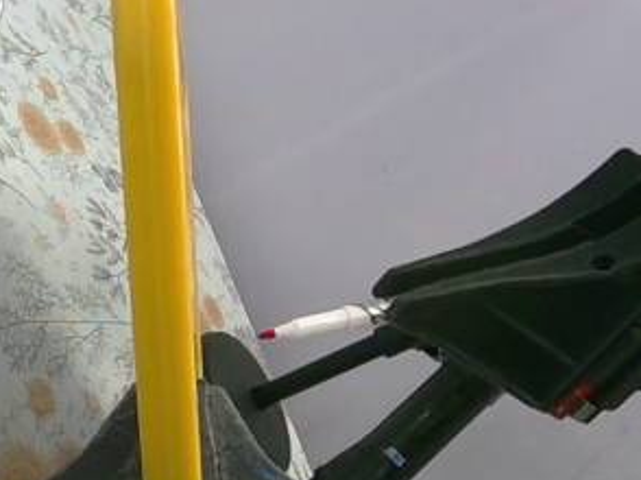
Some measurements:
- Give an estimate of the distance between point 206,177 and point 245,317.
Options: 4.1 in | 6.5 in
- 6.5 in
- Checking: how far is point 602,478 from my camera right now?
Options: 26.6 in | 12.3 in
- 26.6 in
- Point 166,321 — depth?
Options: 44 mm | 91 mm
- 91 mm
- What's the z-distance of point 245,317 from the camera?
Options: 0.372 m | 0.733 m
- 0.733 m
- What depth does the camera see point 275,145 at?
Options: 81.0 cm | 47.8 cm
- 81.0 cm
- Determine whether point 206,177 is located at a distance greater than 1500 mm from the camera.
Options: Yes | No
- No
